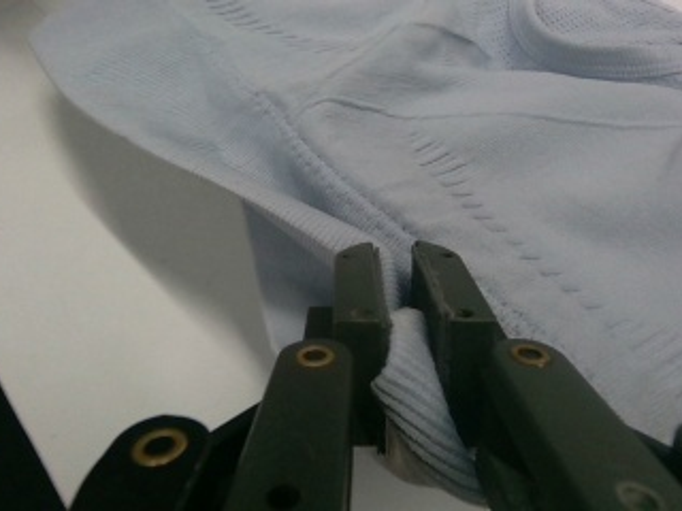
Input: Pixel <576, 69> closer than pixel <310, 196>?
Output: no
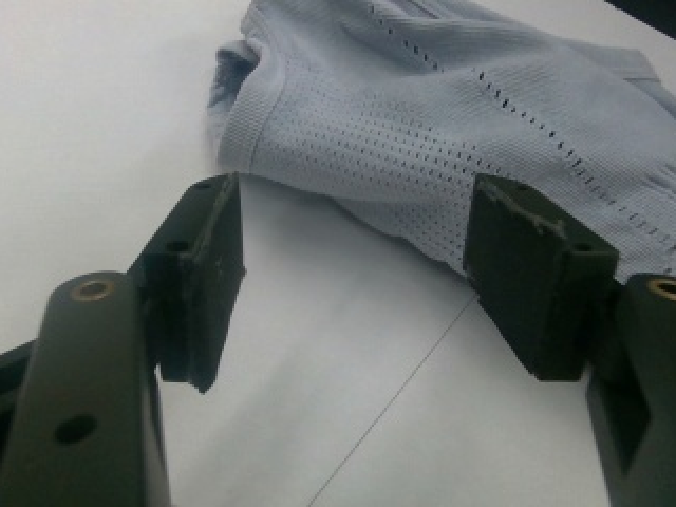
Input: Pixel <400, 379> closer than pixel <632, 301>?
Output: no
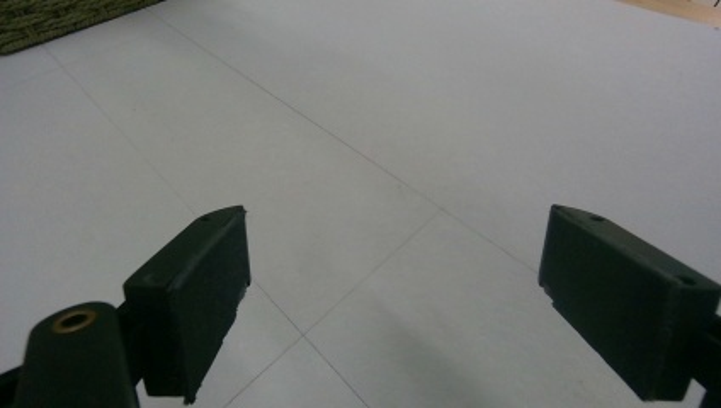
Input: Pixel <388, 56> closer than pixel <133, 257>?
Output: no
